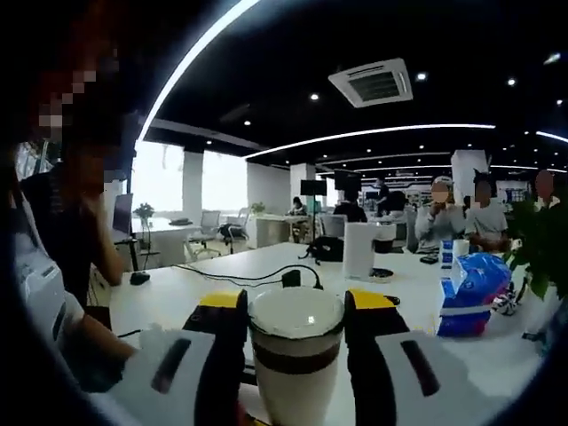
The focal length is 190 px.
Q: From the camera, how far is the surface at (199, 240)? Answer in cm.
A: Close to 321.6 cm.
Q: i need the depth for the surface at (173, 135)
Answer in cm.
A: About 395.5 cm.
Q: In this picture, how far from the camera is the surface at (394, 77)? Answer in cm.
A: Roughly 172.2 cm from the viewpoint.
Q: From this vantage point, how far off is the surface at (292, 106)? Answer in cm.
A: That's 334.9 cm.
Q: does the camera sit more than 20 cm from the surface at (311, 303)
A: no
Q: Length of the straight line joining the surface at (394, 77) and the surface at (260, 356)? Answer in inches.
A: About 108.9 in apart.
